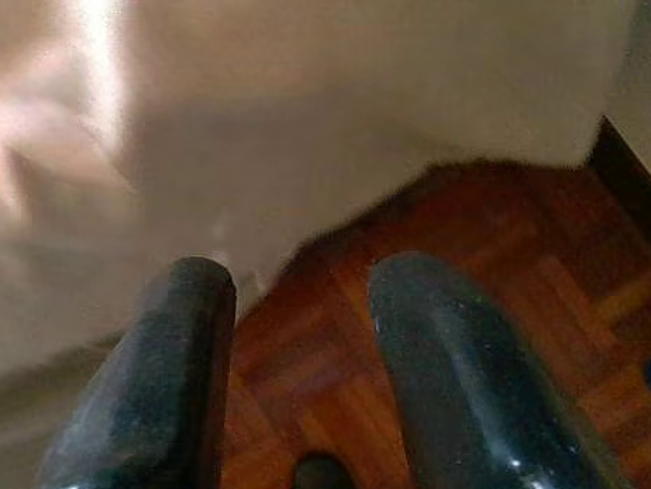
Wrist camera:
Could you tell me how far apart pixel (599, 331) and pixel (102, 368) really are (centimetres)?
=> approximately 74.1 centimeters
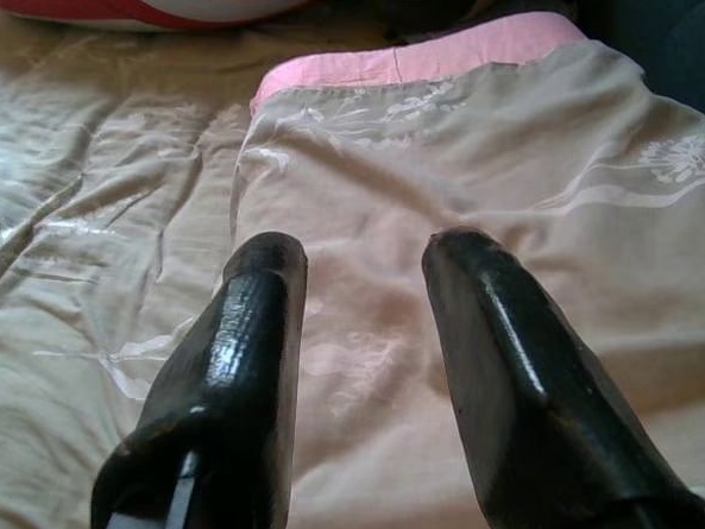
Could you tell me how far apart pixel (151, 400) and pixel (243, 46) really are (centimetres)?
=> approximately 75.1 centimeters
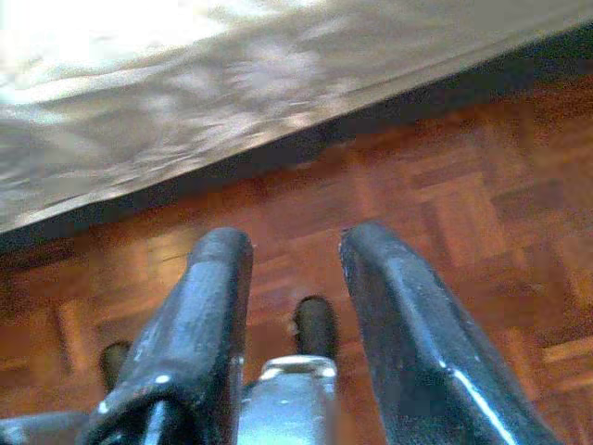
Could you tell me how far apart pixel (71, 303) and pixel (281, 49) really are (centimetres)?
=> approximately 65.1 centimeters
